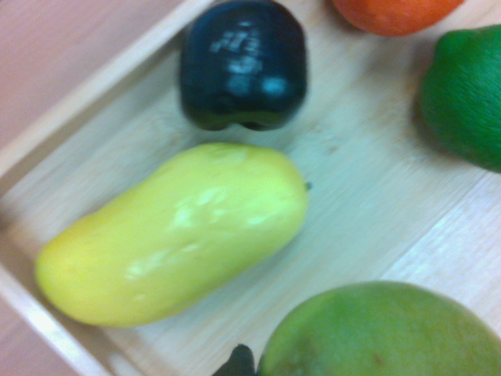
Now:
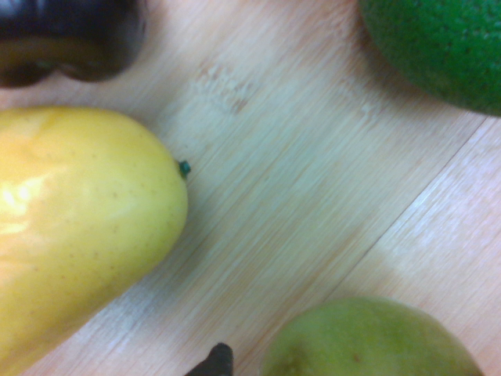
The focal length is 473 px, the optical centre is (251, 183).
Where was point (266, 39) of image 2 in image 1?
[353, 110]
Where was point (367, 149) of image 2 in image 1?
[409, 186]
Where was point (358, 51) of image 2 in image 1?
[410, 123]
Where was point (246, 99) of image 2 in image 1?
[336, 147]
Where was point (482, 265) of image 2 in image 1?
[477, 270]
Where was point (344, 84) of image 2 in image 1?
[399, 142]
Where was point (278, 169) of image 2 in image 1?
[351, 193]
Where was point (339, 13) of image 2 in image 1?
[400, 99]
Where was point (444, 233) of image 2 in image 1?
[454, 246]
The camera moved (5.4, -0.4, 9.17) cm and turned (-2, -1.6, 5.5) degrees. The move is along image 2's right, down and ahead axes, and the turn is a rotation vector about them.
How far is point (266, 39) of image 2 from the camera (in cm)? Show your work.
In image 1: (353, 110)
Lens distortion: small
Without the rotation = (353, 110) rotated by (2, 1.6, -5.5) degrees = (359, 82)
Shift in x = 359 - 266 = 93 px
Pixels from centre = 359 - 251 = 108 px
Depth = (focal length · move right - pixels from centre · move ahead) / shift = (473 · 5.4 - 108 · 9.17) / 93 = (2554.2 - 990.36) / 93 = 1563.84 / 93 = 16.8 cm
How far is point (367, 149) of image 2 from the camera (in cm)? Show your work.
In image 1: (409, 186)
Lens distortion: small
Without the rotation = (409, 186) rotated by (2, 1.6, -5.5) degrees = (423, 153)
Shift in x = 423 - 367 = 56 px
Pixels from centre = 423 - 251 = 172 px
Depth = (focal length · move right - pixels from centre · move ahead) / shift = (473 · 5.4 - 172 · 9.17) / 56 = (2554.2 - 1577.24) / 56 = 976.96 / 56 = 17.4 cm
